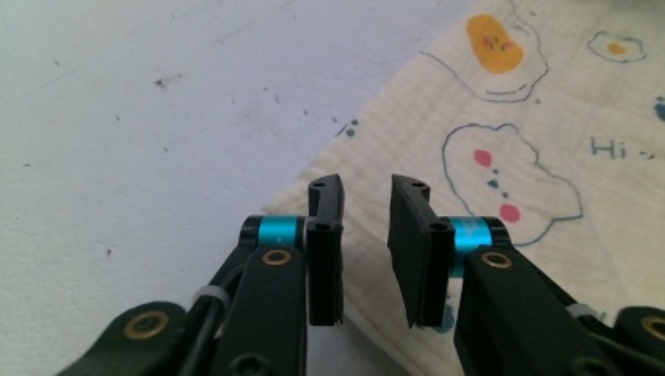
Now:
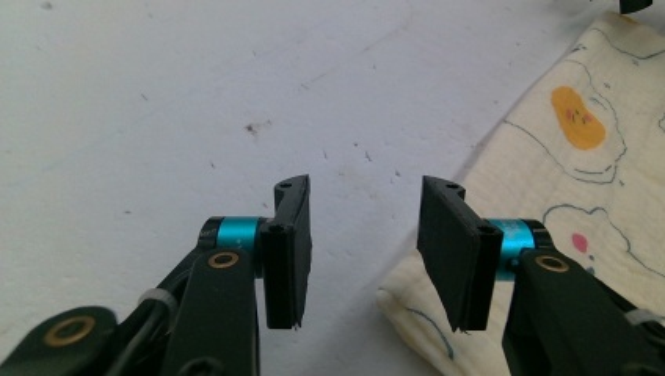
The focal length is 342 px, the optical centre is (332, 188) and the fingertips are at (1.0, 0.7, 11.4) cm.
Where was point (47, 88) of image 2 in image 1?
out of view
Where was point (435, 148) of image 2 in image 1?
[348, 86]
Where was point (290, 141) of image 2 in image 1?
[199, 91]
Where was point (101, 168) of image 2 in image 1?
[4, 128]
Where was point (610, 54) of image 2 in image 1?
out of view
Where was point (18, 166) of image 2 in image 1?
out of view
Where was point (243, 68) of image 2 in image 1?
[159, 29]
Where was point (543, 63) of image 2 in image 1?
out of view
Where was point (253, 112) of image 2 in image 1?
[164, 68]
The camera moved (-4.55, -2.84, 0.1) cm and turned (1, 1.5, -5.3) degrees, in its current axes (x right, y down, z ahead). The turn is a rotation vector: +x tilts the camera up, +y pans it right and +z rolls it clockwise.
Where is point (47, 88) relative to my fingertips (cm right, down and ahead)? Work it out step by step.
Same point in image 1: out of view, so can't triangulate
Depth ≈ 16.8 cm
Right of the camera ≈ -14.2 cm
Down from the camera ≈ -5.0 cm
Offset = (right, down, depth) − fingertips = (-14.2, -5.0, 16.8) − (1.0, 0.7, 11.4) = (-15.2, -5.7, 5.4) cm
Would closing now pinch that exact spot? no
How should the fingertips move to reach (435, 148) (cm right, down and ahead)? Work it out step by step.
Same point in image 1: (348, 86)
Lens distortion: small
Corrected for the turn = (348, 86) rotated by (-1, -1.5, 5.3) degrees = (348, 94)
Shift in x = 348 − 435 = -87 px
Pixels from centre = 348 − 332 = 16 px
Depth = (focal length × move right − pixels from centre × move ahead) / shift = (342 × (-4.55) − 16 × 0.1) / (-87) = (-1556.1 − 1.6) / (-87) = -1557.7 / (-87) = 17.9 cm
Right of the camera = (x − centre x) × depth / focal length = (435 − 332) × 17.9 / 342 = 5.4 cm
Down from the camera = (y − centre y) × depth / focal length = (148 − 188) × 17.9 / 342 = -2.1 cm
Offset = (right, down, depth) − fingertips = (5.4, -2.1, 17.9) − (1.0, 0.7, 11.4) = (4.4, -2.8, 6.5) cm
Would closing now pinch that exact spot? no
